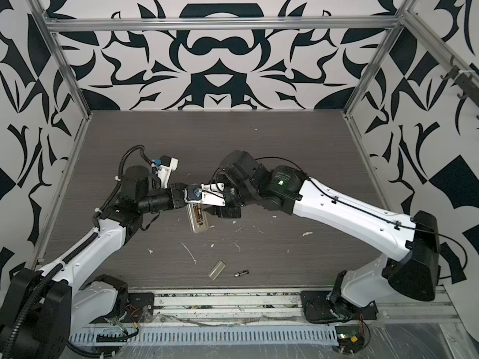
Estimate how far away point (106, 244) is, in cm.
54.0
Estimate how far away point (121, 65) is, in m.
1.09
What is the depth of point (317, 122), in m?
1.25
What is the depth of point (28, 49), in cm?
88.3
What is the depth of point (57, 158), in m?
1.06
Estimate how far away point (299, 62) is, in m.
1.09
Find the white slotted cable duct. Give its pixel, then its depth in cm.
(105, 333), 73.8 cm
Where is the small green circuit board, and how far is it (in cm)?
(350, 339), 71.4 cm
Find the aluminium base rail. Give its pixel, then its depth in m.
(194, 306), 0.765 m
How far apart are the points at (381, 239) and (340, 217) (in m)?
0.06
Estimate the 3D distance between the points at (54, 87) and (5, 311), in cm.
81.4
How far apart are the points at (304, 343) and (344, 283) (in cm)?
20.6
